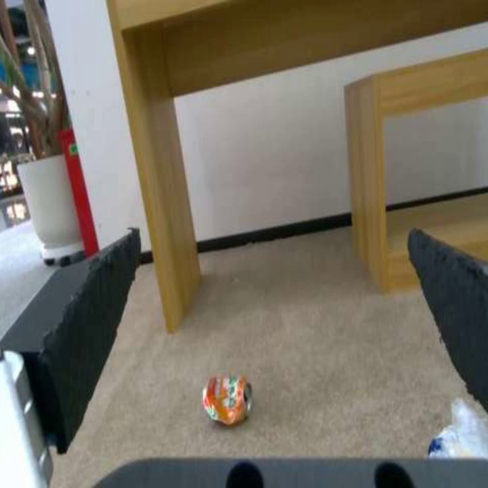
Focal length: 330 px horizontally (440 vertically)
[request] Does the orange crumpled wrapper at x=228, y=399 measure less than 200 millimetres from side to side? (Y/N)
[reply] Y
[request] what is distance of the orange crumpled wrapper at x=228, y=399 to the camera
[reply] approx. 64.4 centimetres
